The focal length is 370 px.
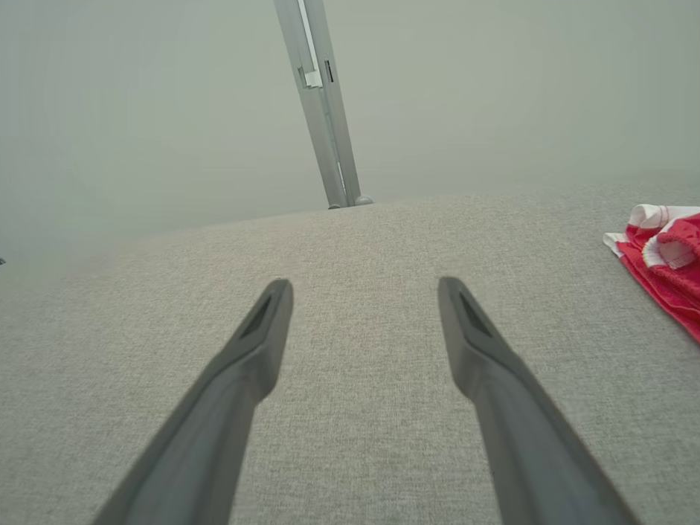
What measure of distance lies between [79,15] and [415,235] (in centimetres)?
73.2

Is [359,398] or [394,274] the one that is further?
[394,274]

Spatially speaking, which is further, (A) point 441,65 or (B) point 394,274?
(A) point 441,65

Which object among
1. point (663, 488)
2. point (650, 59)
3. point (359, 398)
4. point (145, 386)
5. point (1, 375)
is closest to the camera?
point (663, 488)

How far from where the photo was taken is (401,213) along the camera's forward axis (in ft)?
1.313

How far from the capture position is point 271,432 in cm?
20.4

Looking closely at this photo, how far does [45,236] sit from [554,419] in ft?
3.845

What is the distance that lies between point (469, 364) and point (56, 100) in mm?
944

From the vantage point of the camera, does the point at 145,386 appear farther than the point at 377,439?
Yes

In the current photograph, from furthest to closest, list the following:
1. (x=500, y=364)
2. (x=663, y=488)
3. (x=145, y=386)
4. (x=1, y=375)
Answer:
(x=1, y=375)
(x=145, y=386)
(x=663, y=488)
(x=500, y=364)

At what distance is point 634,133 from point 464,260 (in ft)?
1.837

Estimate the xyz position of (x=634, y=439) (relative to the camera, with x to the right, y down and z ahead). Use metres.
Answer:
(0.132, 0.082, 0.166)

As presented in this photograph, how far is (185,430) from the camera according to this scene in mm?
63

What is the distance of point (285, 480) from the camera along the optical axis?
7.22 inches

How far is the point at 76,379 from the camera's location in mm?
271

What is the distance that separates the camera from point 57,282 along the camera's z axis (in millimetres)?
422

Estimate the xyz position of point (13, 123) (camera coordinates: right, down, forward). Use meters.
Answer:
(-0.711, -0.294, 0.751)

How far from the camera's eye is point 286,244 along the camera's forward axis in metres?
0.382

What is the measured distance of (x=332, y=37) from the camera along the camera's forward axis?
0.601 metres

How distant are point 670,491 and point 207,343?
0.891 ft

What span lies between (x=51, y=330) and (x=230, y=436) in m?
0.369

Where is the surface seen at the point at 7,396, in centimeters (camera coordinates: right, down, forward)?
(-26.2, 10.3, 27.3)

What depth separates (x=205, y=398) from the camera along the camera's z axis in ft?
0.230
